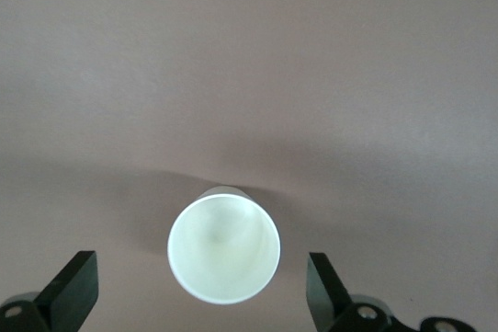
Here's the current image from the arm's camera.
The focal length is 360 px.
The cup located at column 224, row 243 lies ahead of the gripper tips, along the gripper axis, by 15 cm.
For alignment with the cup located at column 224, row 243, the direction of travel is right.
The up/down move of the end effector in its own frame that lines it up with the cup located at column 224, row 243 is 5 cm down.
